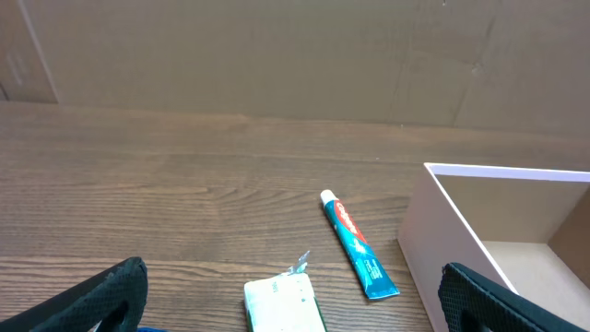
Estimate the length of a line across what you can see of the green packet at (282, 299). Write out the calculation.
Physical size ≈ 5.5 cm
Edge pixels: (246, 308), (314, 292)
Size in pixels = sqrt((314 - 246)^2 + (308 - 292)^2) = 70 px
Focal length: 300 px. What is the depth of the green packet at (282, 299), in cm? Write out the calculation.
Depth = focal length * physical size / size in pixels = 300 * 5.5 / 70 = 23.6 cm
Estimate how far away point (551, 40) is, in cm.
54.5
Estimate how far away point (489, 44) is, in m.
0.546
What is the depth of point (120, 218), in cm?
33.5
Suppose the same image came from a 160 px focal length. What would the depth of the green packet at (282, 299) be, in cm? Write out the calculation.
Depth = focal length * physical size / size in pixels = 160 * 5.5 / 70 = 12.6 cm
